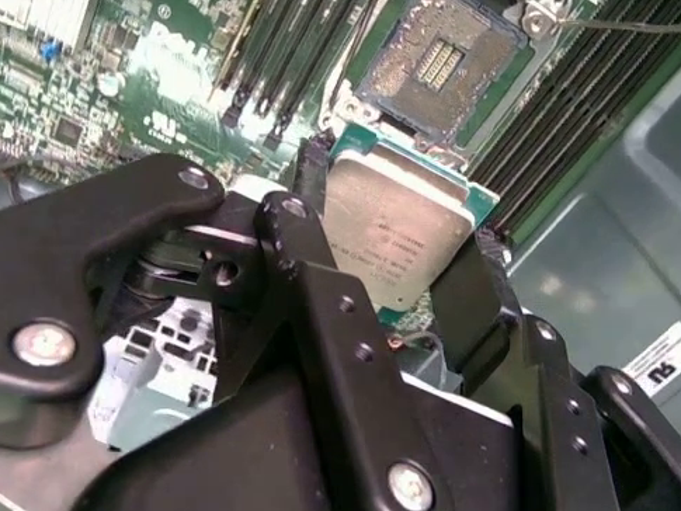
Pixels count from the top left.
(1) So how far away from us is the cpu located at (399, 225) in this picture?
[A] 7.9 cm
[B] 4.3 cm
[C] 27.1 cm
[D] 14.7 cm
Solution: D
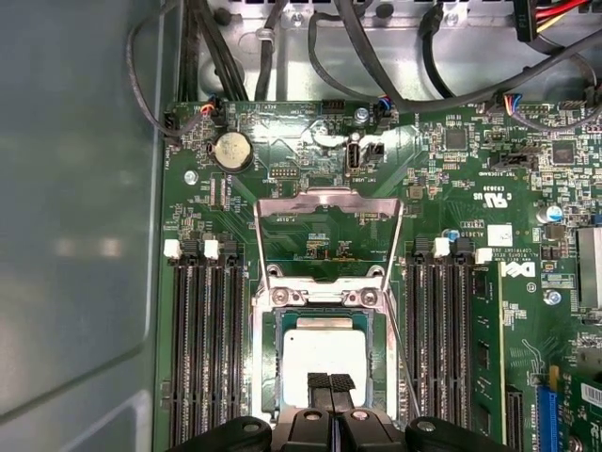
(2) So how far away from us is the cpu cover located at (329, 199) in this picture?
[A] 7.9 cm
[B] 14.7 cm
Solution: B
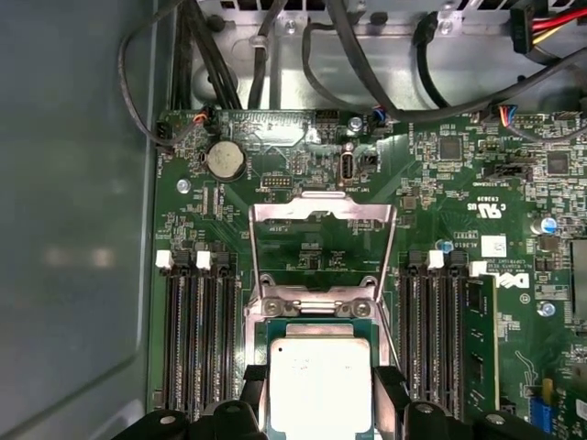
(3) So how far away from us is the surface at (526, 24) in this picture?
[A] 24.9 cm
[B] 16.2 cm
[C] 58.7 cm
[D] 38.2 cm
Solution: B
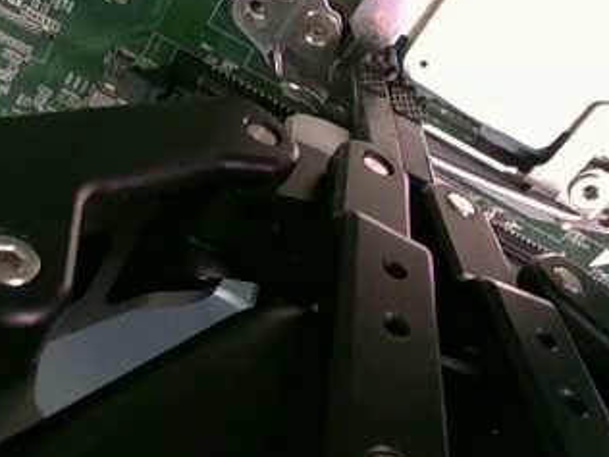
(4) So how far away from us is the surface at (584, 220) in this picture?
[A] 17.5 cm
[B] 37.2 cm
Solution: A
